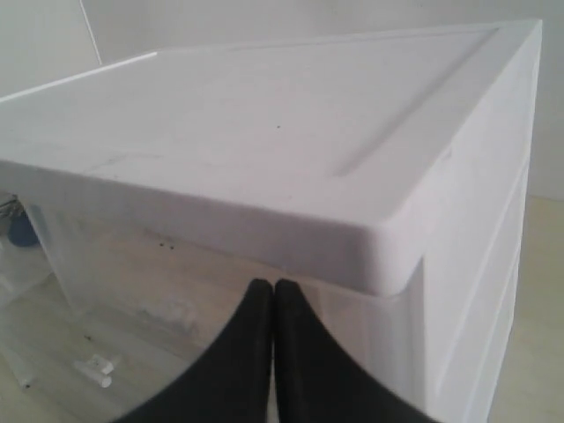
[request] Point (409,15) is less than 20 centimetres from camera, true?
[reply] No
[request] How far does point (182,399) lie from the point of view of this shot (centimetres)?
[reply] 6.3 centimetres
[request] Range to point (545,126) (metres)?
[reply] 0.474 metres
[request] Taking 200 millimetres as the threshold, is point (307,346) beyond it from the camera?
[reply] No
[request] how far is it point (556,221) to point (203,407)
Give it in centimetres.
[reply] 51.3 centimetres
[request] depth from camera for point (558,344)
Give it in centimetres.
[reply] 32.7 centimetres
